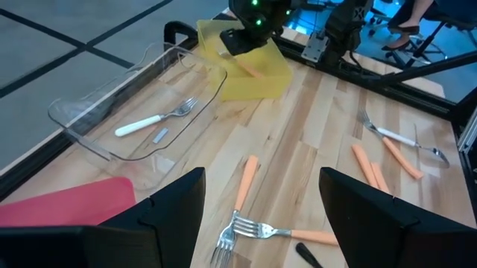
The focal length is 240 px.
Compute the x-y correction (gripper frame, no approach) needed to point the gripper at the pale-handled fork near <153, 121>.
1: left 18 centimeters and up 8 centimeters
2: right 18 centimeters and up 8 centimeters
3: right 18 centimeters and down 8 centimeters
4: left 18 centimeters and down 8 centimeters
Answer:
4: left 18 centimeters and down 8 centimeters
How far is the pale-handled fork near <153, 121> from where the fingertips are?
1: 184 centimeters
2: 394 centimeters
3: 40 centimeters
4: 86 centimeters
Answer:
3: 40 centimeters
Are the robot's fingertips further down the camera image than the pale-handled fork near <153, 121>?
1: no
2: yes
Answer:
2: yes
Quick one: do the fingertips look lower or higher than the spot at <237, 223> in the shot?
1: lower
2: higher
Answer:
2: higher
